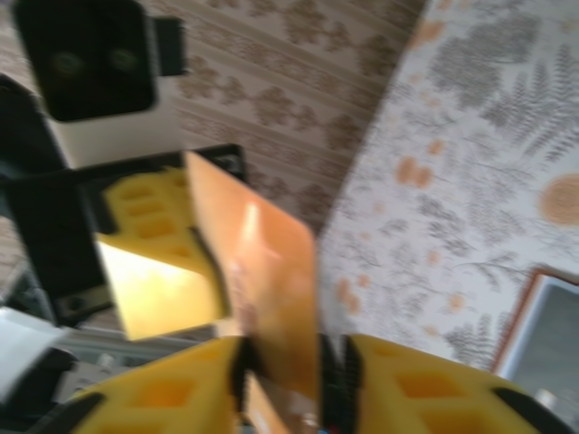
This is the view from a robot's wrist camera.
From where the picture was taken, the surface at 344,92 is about 624 millimeters away.
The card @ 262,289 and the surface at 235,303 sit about 21 millimeters from each other.
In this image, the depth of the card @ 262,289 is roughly 69 millimeters.
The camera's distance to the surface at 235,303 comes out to 87 millimeters.
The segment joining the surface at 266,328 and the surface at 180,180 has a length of 78 millimeters.
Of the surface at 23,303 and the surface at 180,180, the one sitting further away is the surface at 23,303.
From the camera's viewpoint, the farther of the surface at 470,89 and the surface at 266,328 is the surface at 470,89.
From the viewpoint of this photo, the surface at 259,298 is 72 millimeters away.
